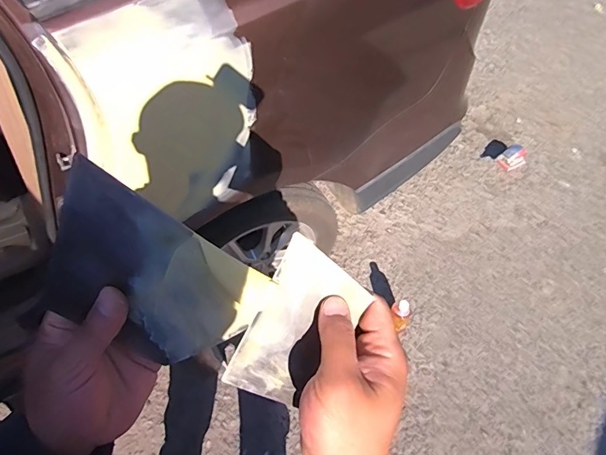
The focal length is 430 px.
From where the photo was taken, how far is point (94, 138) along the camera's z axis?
761 mm

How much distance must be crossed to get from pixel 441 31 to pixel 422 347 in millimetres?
1020

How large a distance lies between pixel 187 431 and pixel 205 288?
1.297m

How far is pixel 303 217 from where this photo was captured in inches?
50.21

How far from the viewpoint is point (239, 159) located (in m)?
0.936

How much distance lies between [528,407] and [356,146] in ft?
3.311

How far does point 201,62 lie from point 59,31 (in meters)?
0.231

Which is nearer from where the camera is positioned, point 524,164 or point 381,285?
point 381,285

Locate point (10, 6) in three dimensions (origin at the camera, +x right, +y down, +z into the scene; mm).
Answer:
(-449, -339, 618)

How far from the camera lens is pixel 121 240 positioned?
0.805 ft

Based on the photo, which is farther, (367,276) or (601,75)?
(601,75)

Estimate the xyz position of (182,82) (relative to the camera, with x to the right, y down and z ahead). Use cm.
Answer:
(-22.1, -26.4, 75.7)

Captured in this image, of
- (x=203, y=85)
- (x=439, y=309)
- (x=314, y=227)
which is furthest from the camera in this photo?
(x=439, y=309)

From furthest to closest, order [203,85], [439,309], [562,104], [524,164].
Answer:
[562,104]
[524,164]
[439,309]
[203,85]

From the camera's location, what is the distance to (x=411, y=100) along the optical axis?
46.57 inches

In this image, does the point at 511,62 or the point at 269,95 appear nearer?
the point at 269,95

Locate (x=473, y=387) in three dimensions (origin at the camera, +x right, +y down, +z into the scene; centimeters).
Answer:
(55.6, 52.5, 144.9)

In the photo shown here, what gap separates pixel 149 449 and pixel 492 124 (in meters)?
2.042

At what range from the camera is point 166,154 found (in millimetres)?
832

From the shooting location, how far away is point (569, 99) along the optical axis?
7.419ft

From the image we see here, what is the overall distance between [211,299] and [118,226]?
83 millimetres

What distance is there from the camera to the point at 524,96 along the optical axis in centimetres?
228.5

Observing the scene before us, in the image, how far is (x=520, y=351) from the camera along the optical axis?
59.59 inches
